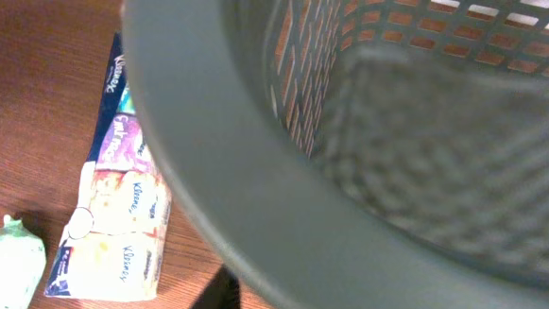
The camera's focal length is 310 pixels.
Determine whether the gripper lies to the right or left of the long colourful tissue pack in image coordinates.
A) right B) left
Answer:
A) right
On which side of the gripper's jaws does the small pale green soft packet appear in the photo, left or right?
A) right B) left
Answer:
B) left
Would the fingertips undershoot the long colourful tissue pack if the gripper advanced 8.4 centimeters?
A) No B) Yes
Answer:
B) Yes
